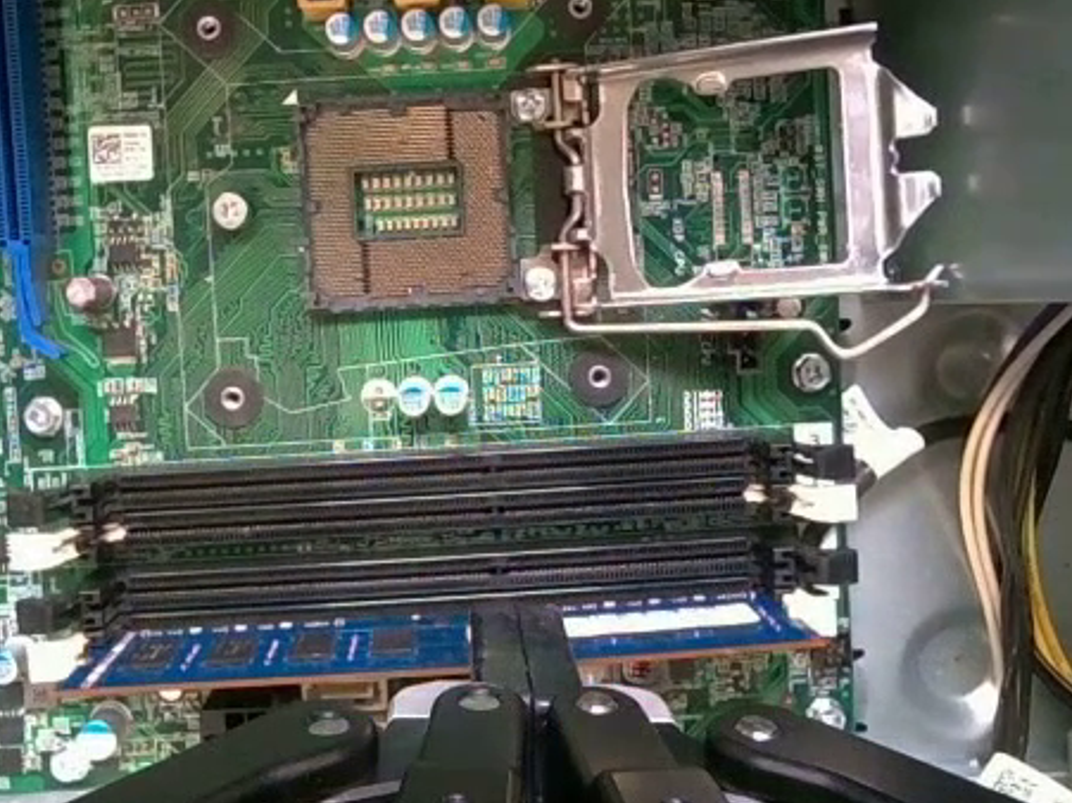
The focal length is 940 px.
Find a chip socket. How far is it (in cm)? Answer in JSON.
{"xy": [410, 222], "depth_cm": 19.0}
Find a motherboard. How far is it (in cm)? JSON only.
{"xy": [150, 369], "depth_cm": 19.2}
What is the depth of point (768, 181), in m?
0.191
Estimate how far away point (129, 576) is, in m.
0.188
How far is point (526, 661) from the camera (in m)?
0.138
